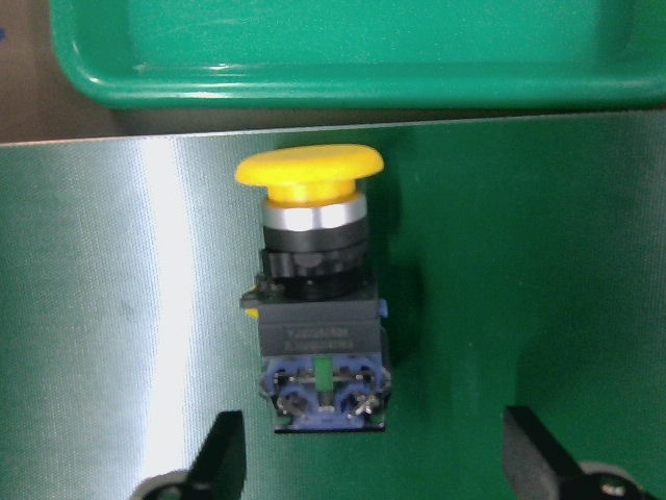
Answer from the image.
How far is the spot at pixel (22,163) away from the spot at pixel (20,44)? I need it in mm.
96 mm
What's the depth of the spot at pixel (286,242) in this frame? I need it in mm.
122 mm
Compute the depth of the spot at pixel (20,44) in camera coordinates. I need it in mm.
213 mm
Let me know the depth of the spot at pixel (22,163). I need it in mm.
154 mm
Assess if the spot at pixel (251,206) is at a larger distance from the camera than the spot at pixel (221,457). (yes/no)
Yes
